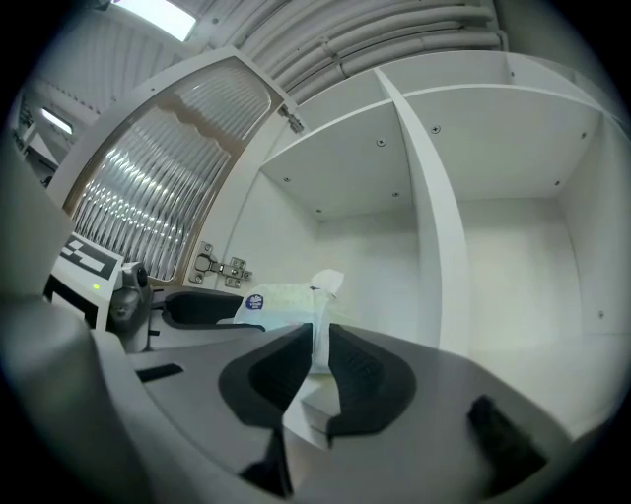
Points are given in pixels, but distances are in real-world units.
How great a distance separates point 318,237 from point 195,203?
0.324 meters

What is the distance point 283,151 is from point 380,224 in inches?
10.61

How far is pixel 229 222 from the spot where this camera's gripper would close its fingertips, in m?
0.215

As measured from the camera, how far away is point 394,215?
1.090 feet

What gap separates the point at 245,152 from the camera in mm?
252

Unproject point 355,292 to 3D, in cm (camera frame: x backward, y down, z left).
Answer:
(-33.1, 9.5, -8.8)

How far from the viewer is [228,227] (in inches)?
9.02

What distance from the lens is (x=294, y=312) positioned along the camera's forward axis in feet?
0.446

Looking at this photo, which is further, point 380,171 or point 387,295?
point 387,295

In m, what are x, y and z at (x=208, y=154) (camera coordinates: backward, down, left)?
(-0.197, -0.170, 0.189)

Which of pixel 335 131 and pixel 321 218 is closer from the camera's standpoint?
pixel 335 131

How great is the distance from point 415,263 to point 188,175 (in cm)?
44.3

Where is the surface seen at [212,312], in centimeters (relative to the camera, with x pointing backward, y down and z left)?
(-13.7, 6.7, 11.5)

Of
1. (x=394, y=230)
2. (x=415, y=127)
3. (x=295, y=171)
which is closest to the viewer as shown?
(x=415, y=127)

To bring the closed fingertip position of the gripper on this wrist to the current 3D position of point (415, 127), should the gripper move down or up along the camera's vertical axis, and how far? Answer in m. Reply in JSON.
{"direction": "up", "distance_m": 0.167}

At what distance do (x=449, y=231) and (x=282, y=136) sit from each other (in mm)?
436

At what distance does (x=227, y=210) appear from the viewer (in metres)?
0.227

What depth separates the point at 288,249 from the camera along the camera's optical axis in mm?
348

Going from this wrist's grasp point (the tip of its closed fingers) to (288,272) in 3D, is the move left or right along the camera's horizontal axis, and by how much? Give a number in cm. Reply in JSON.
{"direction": "left", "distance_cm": 6.1}

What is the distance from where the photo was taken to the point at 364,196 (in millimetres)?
316

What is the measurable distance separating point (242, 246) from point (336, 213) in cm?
25.9

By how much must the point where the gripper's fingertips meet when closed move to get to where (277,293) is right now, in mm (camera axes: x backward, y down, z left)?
(-46, -8, 35)

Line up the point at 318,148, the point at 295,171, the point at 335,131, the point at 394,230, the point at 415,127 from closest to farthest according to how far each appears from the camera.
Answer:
the point at 415,127
the point at 335,131
the point at 318,148
the point at 295,171
the point at 394,230

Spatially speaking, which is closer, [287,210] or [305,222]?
[287,210]

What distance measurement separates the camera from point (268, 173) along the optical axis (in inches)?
11.49

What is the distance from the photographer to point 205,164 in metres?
0.195

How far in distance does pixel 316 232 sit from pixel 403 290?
286 mm
